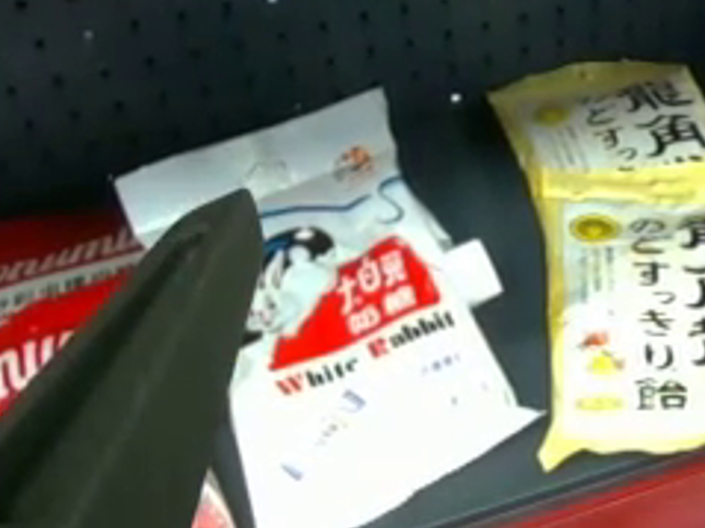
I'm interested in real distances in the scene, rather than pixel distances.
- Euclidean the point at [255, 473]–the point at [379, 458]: 2.2in.
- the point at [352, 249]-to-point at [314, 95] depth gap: 4.6in.
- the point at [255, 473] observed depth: 17.7in.
